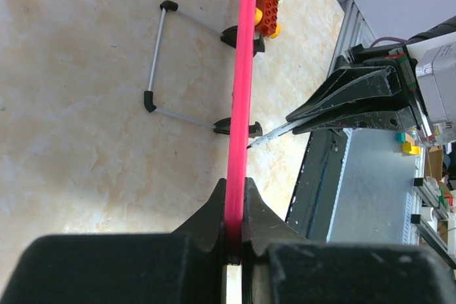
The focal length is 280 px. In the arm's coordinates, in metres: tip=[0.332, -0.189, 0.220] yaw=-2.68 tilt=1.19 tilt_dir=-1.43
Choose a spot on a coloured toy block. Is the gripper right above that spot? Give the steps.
Coloured toy block: at (268, 6)
Going straight down, the gripper lands at: (120, 196)
Error right in the picture ≈ 0.207 m
Error up in the picture ≈ 0.322 m
Picture right, in the arm's axes = (cos(yaw), sin(yaw)) = (cos(-2.68), sin(-2.68)) = (-0.895, -0.445)
Picture up, in the arm's axes = (-sin(yaw), cos(yaw)) = (0.445, -0.895)
Move = error right × picture right + error up × picture up = 0.207 × (-0.895, -0.445) + 0.322 × (0.445, -0.895) = (-0.042, -0.380) m
Goal = tip + move = (0.332, -0.189) + (-0.042, -0.380) = (0.290, -0.569) m
Length of the move = √((-0.042)² + (-0.380)²) = 0.382 m
Lined up (within 0.02 m)? 0.382 ≥ 0.02, so no
